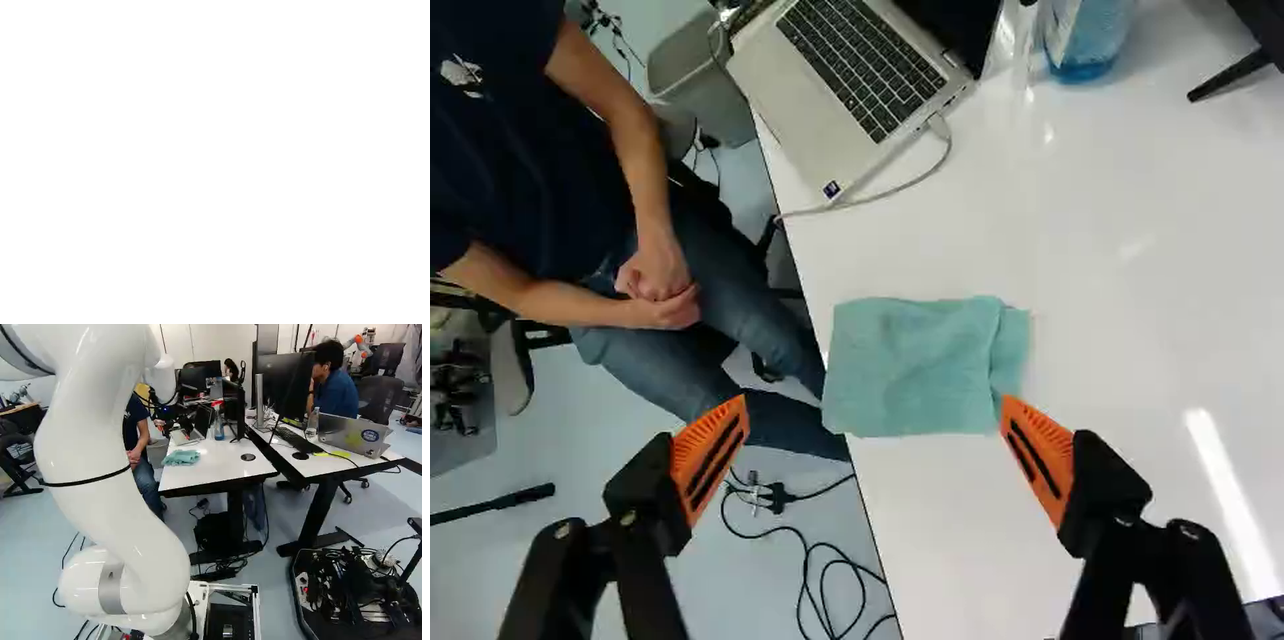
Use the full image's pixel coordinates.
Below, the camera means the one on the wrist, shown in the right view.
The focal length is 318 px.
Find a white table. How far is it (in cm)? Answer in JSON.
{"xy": [1151, 267], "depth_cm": 28.6}
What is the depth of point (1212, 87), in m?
0.272
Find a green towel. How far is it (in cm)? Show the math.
Location: (917, 371)
Edge pixels: (827, 368), (1023, 365)
Apparent size = sqrt((1023 - 827)^2 + (368 - 365)^2) = 196 px
True size: about 19.6 cm
Distance = focal length * true size / apparent size = 318 * 19.6 / 196 = 31.8 cm
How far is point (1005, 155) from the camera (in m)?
0.338
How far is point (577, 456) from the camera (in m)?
1.632
